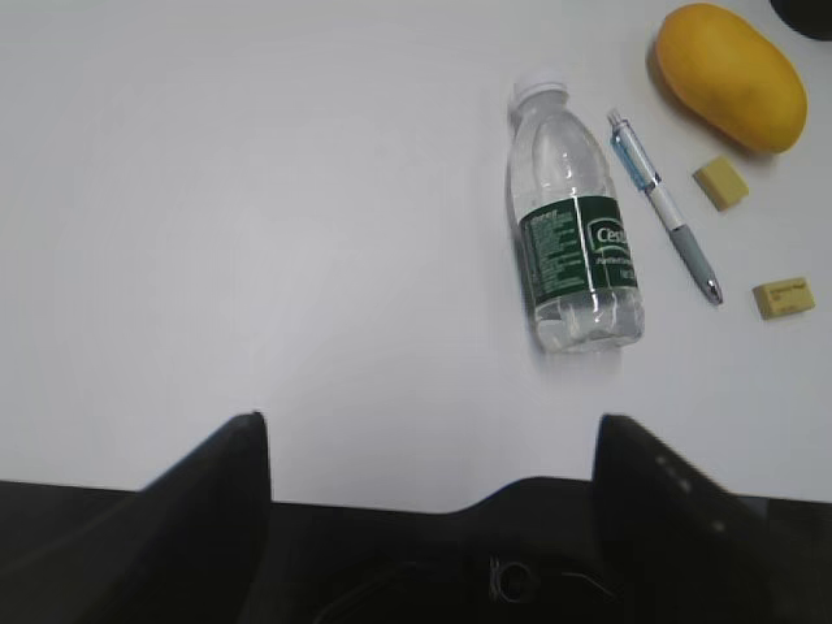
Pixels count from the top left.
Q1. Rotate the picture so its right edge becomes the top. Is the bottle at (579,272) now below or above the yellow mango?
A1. below

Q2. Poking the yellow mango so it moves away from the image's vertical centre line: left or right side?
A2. left

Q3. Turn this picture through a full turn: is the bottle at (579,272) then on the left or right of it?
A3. right

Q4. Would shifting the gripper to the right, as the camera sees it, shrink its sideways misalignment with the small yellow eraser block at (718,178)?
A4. yes

